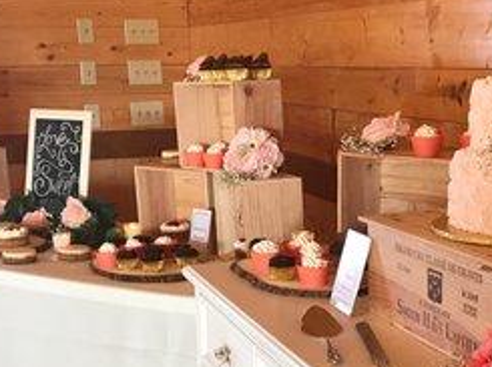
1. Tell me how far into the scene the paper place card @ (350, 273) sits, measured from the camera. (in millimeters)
2045 mm.
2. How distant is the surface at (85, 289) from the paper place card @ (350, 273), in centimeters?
93.3 cm.
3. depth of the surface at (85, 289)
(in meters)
2.765 m.
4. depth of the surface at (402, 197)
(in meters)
2.417 m.
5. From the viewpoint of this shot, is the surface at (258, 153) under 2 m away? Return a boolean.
False
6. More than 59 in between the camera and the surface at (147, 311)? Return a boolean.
True
